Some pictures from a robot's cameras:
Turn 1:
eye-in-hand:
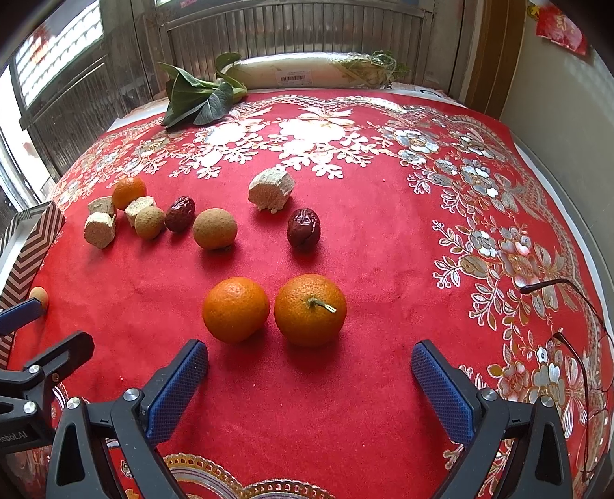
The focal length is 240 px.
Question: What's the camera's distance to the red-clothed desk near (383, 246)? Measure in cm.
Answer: 14.9cm

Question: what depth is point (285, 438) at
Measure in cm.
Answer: 8.4cm

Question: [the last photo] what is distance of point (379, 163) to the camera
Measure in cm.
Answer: 20.5cm

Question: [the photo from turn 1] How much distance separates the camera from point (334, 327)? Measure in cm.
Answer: 9.8cm

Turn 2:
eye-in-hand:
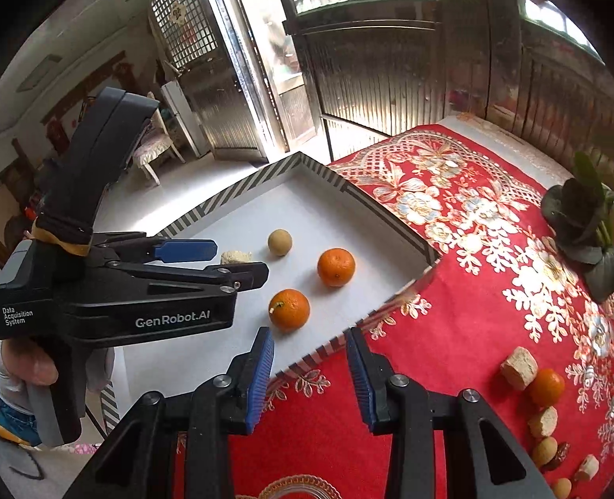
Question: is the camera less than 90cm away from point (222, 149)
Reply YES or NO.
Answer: NO

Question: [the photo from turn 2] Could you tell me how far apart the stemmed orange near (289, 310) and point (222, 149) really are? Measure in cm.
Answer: 236.2cm

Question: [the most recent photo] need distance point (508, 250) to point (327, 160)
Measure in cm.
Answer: 117.2cm

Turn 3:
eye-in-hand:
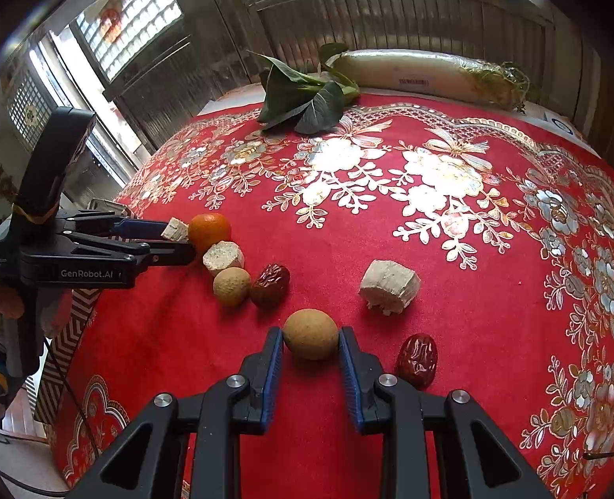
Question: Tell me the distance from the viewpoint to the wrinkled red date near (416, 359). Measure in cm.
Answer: 9.2cm

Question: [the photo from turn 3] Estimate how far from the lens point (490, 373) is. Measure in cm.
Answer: 8.9cm

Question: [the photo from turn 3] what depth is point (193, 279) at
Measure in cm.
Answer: 17.7cm

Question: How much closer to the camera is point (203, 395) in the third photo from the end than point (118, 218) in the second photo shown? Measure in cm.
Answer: 206.8cm

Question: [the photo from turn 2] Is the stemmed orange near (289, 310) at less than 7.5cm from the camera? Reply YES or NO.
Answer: NO

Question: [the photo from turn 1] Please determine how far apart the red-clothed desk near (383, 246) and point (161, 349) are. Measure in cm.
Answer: 14.7cm

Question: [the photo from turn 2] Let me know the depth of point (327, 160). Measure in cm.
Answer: 125.6cm

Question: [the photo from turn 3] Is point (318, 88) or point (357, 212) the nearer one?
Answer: point (357, 212)

